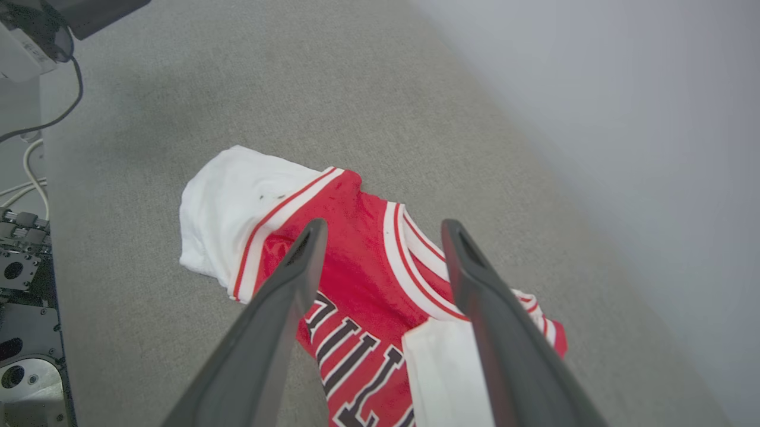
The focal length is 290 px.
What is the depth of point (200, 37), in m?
0.343
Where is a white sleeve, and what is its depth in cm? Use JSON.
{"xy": [244, 181], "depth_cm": 25.4}
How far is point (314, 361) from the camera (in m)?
0.218
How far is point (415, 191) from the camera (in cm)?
29.6
